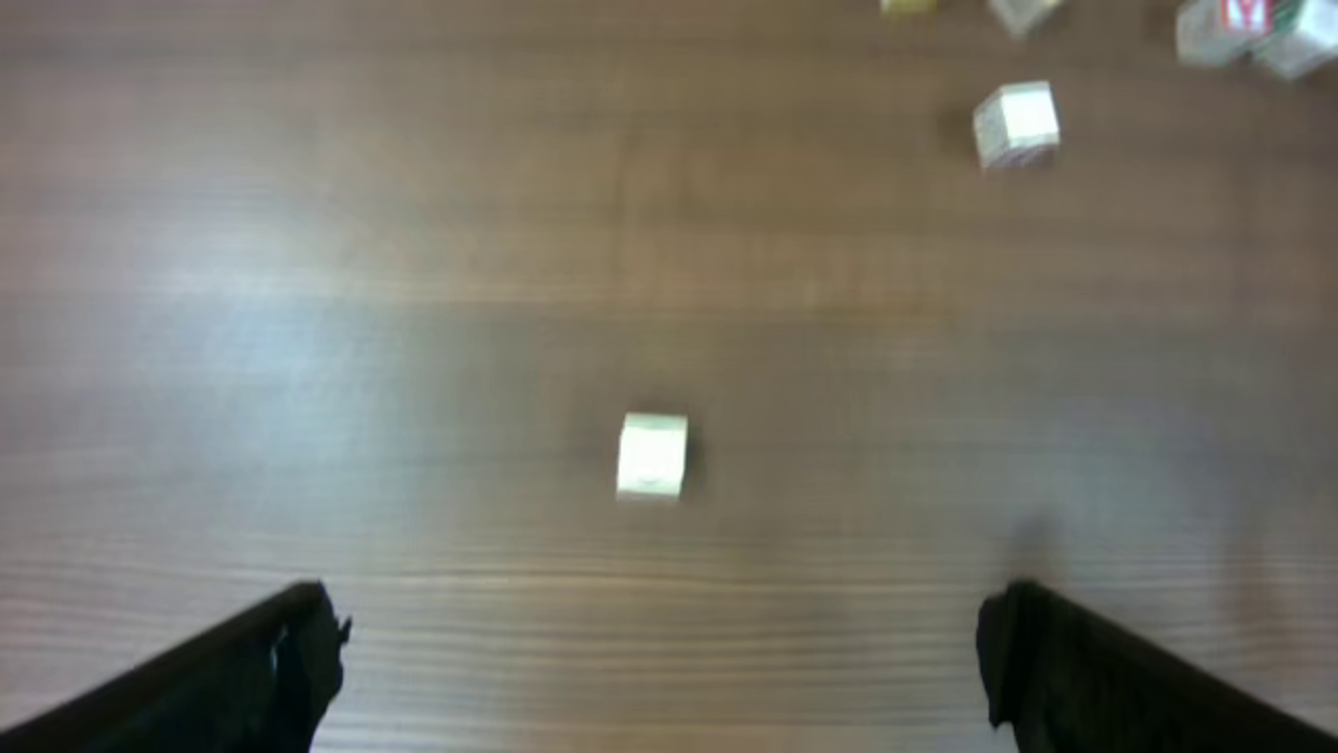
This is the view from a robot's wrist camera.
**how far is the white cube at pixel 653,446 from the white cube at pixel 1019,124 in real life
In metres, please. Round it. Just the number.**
0.27

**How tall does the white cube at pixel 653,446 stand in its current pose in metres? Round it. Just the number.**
0.03

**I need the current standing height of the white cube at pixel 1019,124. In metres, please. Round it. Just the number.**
0.03

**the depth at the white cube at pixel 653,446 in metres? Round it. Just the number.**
0.33

